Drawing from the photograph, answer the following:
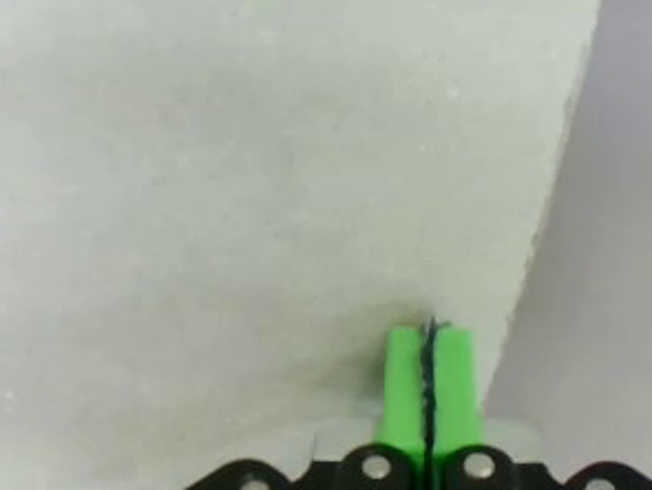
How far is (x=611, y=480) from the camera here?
108mm

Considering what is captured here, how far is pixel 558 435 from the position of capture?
9.31 inches

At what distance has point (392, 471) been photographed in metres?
0.113

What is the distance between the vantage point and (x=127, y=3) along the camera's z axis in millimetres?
110

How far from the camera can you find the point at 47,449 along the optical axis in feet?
0.456

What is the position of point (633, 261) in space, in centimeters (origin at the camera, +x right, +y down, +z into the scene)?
(8.8, 0.6, 21.6)

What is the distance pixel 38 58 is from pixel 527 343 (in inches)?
6.45

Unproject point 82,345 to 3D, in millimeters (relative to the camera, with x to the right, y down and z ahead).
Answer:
(-42, 18, 132)

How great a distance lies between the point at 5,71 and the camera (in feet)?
0.357

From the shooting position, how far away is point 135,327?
0.438ft

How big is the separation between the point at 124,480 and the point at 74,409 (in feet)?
0.065

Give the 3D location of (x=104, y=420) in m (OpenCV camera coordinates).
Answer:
(-0.041, 0.033, 0.140)

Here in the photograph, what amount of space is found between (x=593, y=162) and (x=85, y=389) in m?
0.144

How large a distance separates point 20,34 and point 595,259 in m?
0.167

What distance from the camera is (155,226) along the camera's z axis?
0.126 meters

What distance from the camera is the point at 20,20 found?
0.106 meters
